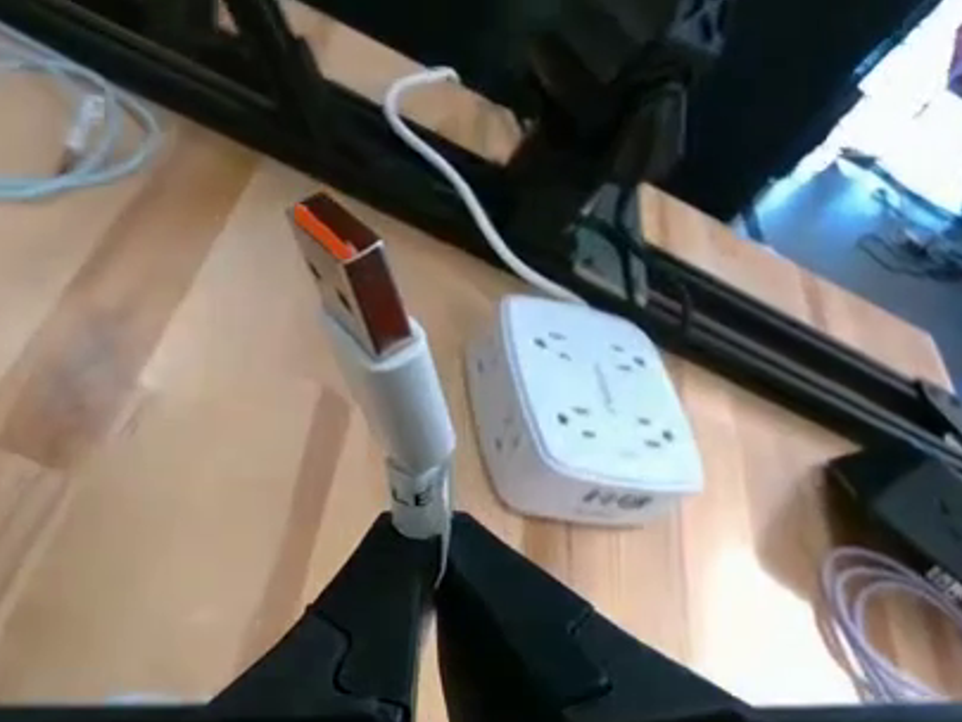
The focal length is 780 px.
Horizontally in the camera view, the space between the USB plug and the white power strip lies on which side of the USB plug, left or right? right
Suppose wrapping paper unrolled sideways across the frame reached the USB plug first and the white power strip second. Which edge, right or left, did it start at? left
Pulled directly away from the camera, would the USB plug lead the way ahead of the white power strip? no
